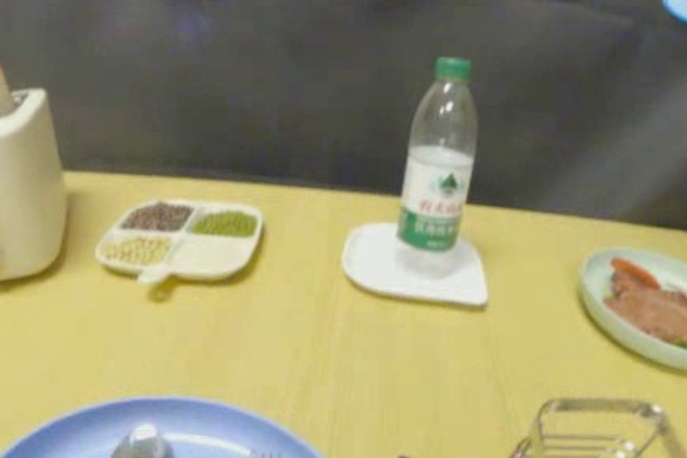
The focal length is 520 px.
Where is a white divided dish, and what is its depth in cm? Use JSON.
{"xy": [204, 256], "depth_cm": 49.1}
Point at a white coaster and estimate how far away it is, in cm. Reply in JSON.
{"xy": [373, 267], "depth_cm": 50.0}
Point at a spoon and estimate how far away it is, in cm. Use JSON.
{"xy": [141, 446], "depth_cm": 28.5}
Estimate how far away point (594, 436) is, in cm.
29.1
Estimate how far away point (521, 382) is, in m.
0.351
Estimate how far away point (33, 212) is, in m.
0.450
